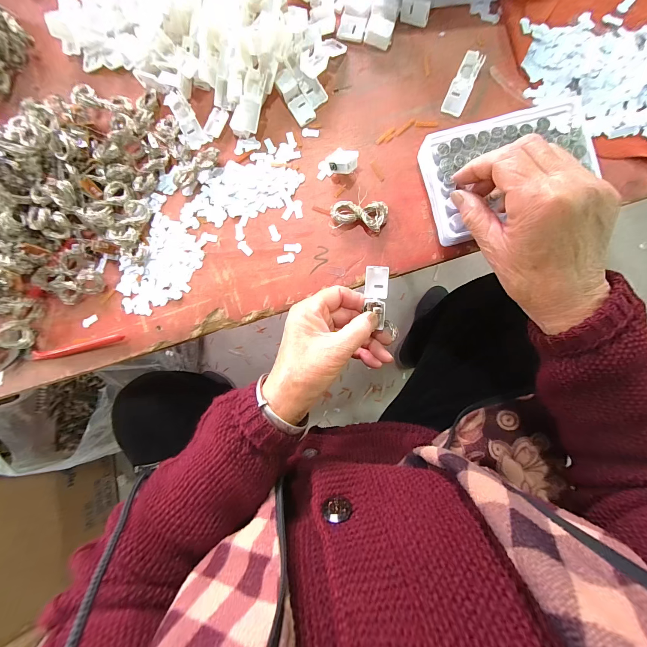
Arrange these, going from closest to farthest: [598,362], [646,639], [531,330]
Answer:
[646,639], [598,362], [531,330]

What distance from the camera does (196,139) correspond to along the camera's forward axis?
0.299 meters

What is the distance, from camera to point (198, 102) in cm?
30.9

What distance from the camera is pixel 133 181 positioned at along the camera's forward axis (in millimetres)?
301

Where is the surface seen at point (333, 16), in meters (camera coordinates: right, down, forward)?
(0.010, -0.308, 0.284)

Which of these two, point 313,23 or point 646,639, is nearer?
point 646,639

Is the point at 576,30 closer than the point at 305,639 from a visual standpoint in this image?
No

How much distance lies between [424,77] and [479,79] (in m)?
0.053

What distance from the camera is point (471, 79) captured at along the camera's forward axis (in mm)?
267

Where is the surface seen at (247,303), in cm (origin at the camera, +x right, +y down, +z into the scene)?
(-7.6, -2.0, 28.5)

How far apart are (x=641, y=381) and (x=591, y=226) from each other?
11.4 cm

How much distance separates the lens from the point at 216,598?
0.166 metres

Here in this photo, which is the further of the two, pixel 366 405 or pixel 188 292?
pixel 366 405

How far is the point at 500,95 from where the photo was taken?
273 mm

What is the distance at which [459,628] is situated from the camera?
13.7 centimetres

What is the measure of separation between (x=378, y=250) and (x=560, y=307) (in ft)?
0.490

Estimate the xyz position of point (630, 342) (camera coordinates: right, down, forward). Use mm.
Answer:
(210, 13, 193)

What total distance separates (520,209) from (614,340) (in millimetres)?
112

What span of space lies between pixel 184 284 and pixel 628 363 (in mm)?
373

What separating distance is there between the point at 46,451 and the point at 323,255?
837 millimetres

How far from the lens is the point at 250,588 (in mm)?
166

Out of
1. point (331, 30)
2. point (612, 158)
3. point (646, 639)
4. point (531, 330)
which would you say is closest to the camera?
point (646, 639)

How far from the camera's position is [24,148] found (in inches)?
11.09
